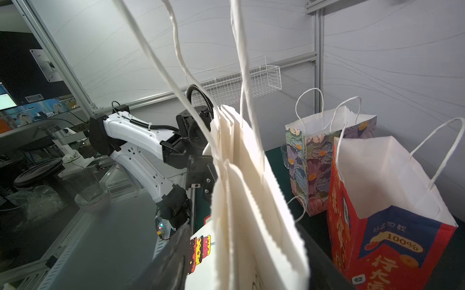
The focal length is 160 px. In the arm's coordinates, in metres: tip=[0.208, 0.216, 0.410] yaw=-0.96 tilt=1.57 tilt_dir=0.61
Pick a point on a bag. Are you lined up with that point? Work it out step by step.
Bag: pixel (393, 225)
Going straight down, the gripper lands: below the image
Offset right in the image: about 0.198 m
Offset up in the image: about 0.098 m
Image right, in the arm's axes = (cos(yaw), sin(yaw)) = (cos(-0.96), sin(-0.96)) = (0.574, -0.819)
Image up, in the arm's axes = (-sin(yaw), cos(yaw)) = (0.819, 0.574)
Move = offset right * image right + offset up * image up = 0.198 * (0.574, -0.819) + 0.098 * (0.819, 0.574) = (0.194, -0.106) m
Target = tip + move = (0.208, 0.216) + (0.194, -0.106) = (0.402, 0.110) m
Length of the move = sqrt(0.194^2 + (-0.106)^2) = 0.221 m
Lined up (within 0.02 m)? 0.221 >= 0.02, so no
